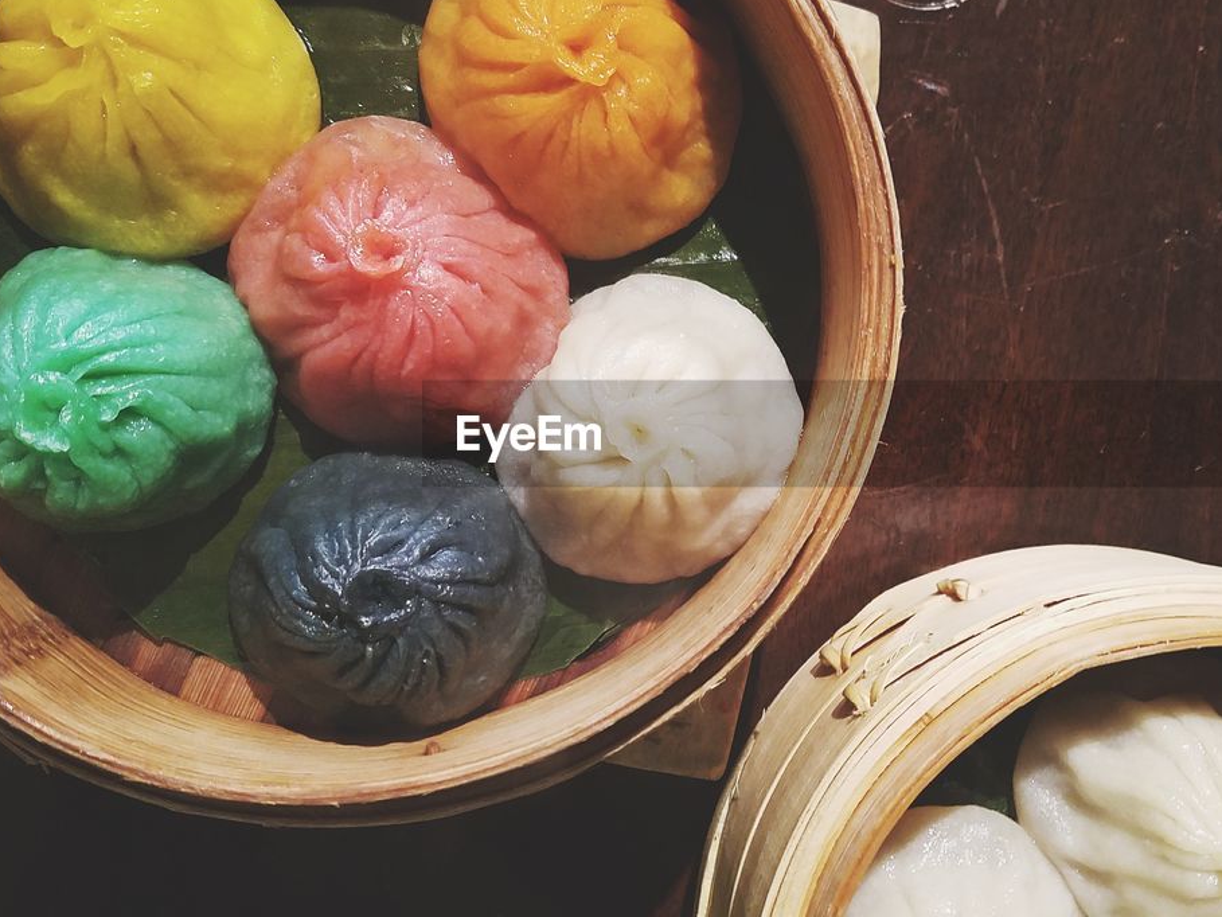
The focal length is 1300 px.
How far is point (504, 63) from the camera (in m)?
0.22
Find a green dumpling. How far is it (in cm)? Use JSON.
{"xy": [110, 390], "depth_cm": 20.7}
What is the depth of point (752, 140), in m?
0.24
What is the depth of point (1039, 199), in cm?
26.5
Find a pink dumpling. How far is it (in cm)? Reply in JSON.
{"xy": [397, 284], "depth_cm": 21.5}
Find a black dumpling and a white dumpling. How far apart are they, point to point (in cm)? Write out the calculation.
Black dumpling: at (389, 588), depth ≈ 21.0 cm
White dumpling: at (655, 433), depth ≈ 21.2 cm
Offset in the image plane ≈ 4.9 cm
Depth offset = 21.2 - 21.0 = 0.2 cm
Distance = √(offset in the image plane² + depth offset²) = √(4.9² + 0.2²) = 4.9 cm
